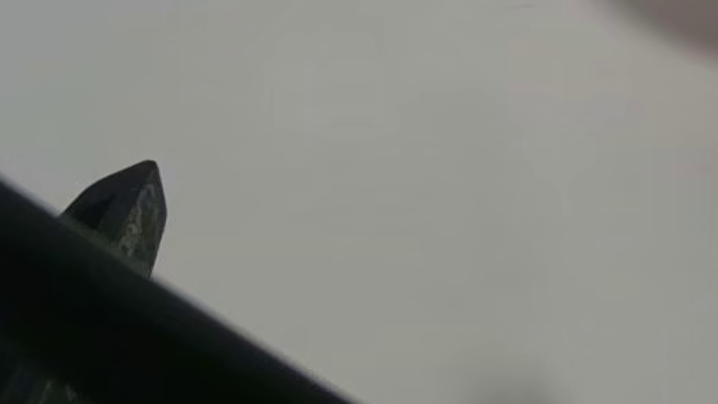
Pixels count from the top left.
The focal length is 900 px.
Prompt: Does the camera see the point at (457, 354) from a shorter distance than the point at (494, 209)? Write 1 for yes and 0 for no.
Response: 1

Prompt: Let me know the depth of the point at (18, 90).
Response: 30.8 centimetres.

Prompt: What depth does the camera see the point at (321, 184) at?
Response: 25.6 centimetres.

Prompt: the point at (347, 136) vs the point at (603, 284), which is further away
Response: The point at (347, 136).

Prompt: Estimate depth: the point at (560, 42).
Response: 29.1 centimetres.

